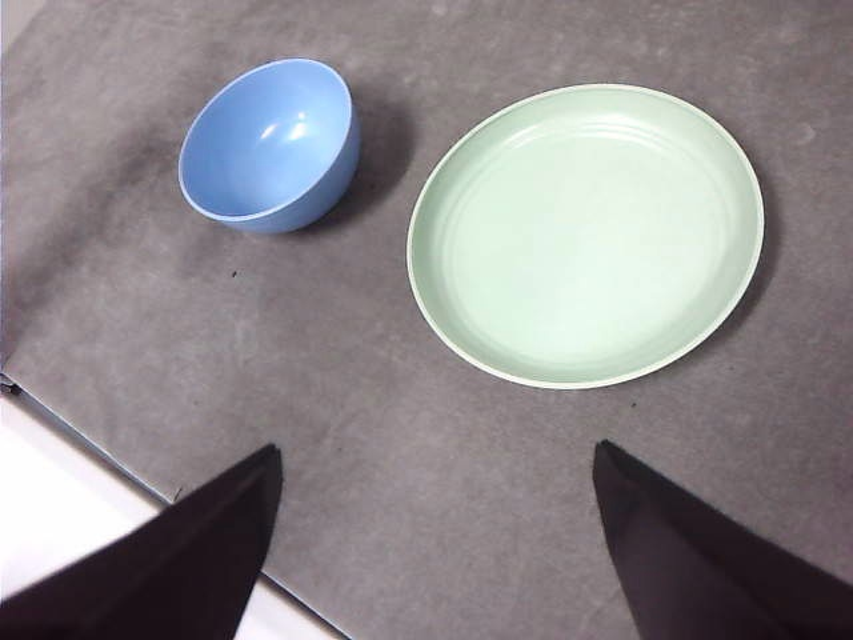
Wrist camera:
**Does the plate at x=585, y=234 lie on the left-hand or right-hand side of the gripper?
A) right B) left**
A

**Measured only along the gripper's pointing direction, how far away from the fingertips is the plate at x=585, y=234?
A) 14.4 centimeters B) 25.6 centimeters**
B

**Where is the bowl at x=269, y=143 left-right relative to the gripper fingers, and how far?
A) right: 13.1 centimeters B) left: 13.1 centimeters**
B

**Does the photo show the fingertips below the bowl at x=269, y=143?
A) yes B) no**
A

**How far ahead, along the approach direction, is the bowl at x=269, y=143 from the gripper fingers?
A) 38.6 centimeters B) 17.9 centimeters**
A

